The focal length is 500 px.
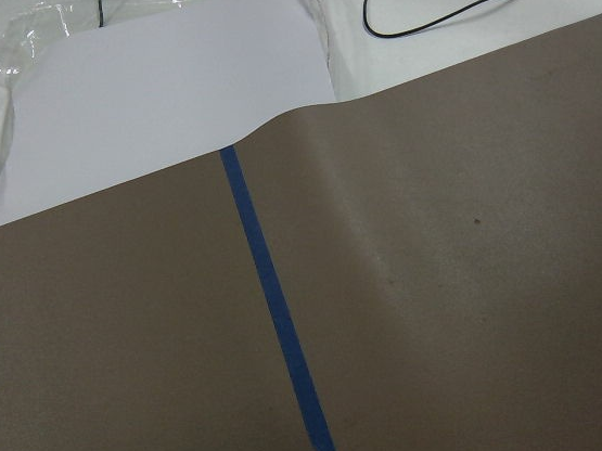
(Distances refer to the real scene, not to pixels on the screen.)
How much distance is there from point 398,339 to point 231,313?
0.091 meters

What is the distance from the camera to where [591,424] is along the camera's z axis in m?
0.222

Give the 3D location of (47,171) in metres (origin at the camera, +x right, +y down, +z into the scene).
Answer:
(-0.250, -0.053, 0.498)

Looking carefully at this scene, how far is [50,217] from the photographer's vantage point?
13.20 inches

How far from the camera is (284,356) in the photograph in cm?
26.1

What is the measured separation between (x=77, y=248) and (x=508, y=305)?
256 mm

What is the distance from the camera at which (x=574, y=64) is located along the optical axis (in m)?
0.331

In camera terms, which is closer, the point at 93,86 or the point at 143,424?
the point at 143,424

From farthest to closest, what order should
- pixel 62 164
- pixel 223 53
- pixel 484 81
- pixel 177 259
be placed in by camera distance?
pixel 223 53 > pixel 62 164 > pixel 484 81 > pixel 177 259

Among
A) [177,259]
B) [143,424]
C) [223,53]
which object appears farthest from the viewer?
[223,53]

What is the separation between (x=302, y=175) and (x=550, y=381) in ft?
0.583

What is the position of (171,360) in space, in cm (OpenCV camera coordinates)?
(-7.0, 7.3, 27.0)

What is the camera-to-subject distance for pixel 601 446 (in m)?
0.217

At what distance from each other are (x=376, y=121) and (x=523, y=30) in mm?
272

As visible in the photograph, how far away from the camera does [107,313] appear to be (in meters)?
0.291

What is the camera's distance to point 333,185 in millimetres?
310

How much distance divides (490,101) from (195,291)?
220mm

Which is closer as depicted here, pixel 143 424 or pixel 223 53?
pixel 143 424

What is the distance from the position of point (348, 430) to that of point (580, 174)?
19.4 cm

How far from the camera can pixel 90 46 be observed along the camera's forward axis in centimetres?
58.6

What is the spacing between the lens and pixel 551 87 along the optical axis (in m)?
0.325

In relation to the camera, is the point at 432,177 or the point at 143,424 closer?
the point at 143,424

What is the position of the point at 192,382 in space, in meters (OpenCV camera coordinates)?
(-0.057, 0.082, 0.262)
